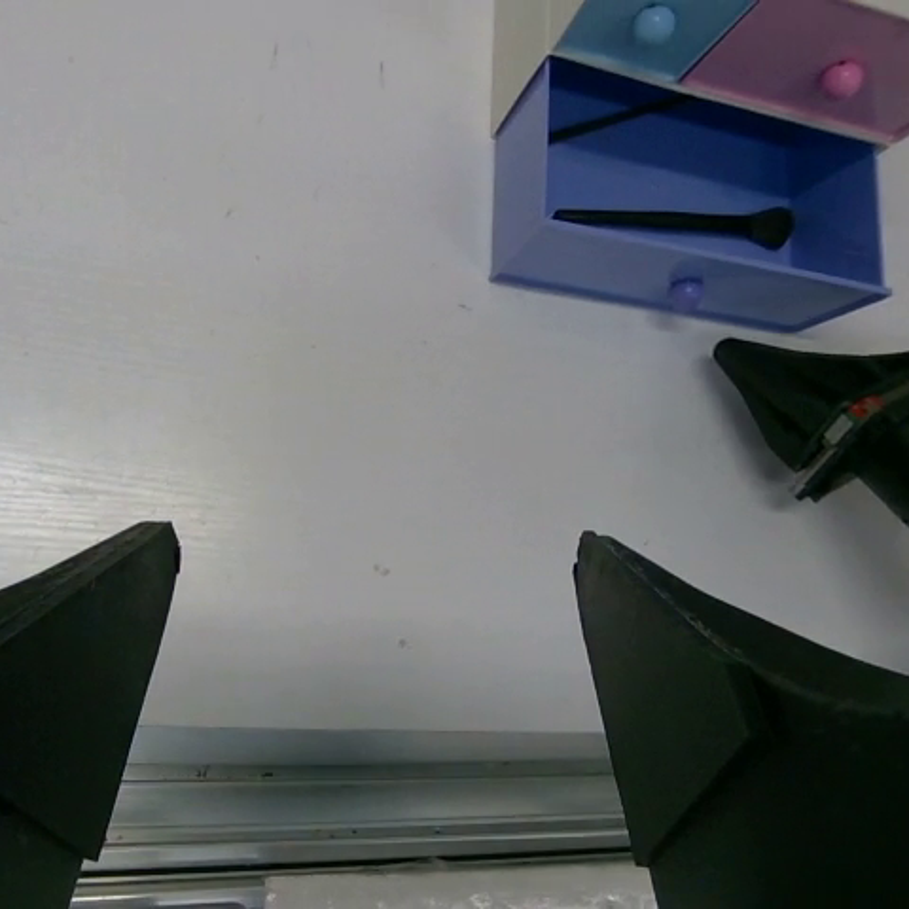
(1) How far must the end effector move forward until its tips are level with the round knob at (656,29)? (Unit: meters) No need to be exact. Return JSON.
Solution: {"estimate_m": 0.30}
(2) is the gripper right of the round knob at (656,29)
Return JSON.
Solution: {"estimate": false}
